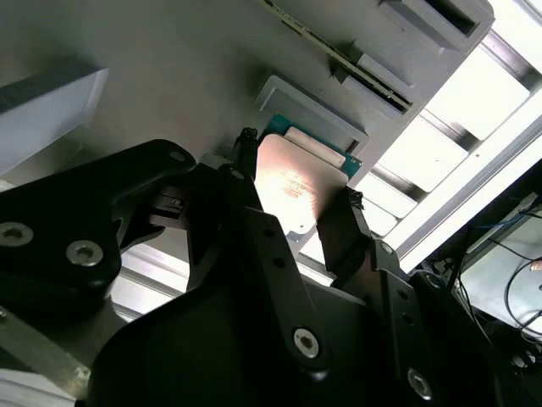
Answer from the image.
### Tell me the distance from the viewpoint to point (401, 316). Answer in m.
The camera is 0.08m from point (401, 316).

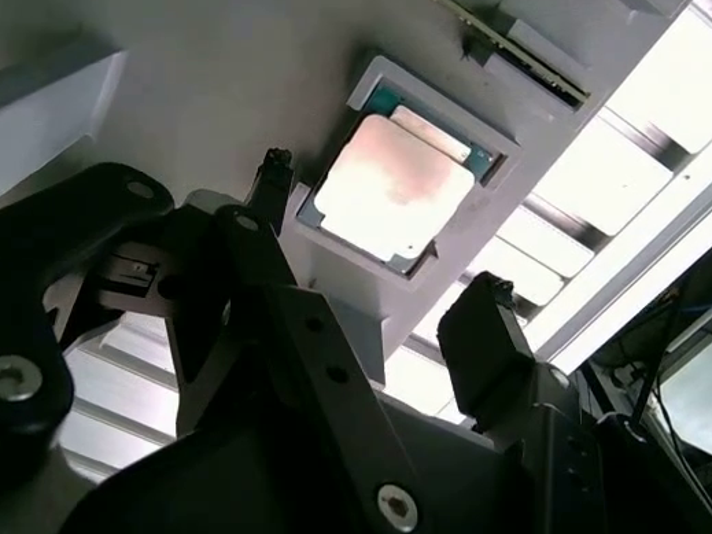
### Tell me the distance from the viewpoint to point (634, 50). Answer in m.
The camera is 0.17m from point (634, 50).

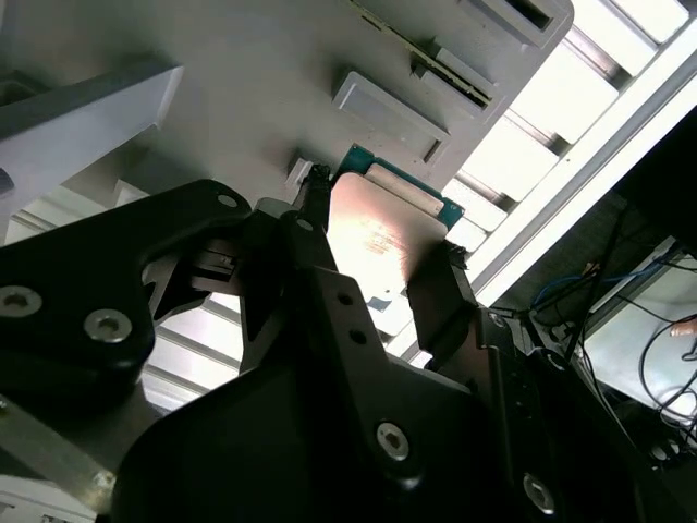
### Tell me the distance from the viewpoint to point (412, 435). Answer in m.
The camera is 0.06m from point (412, 435).

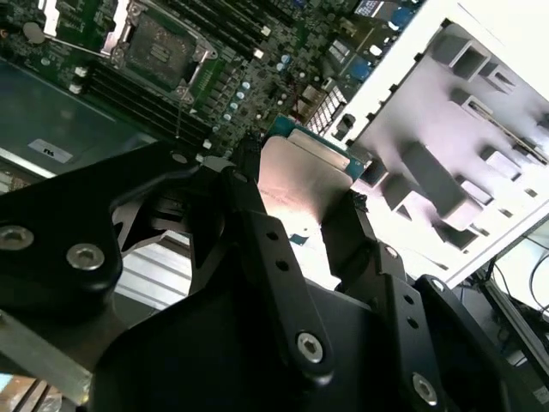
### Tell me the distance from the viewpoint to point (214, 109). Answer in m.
The camera is 0.38m from point (214, 109).

